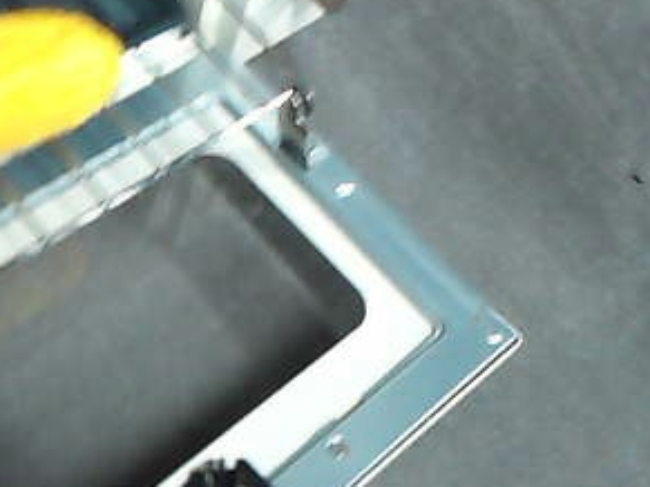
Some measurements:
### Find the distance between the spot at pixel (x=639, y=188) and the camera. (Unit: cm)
48.6

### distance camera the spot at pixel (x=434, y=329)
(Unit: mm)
365

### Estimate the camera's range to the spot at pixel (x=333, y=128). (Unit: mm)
455

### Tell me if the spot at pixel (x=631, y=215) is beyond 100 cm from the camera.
No.

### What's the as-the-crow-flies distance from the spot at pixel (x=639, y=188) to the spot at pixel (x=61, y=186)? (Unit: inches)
10.6

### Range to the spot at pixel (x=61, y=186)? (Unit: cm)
36.8

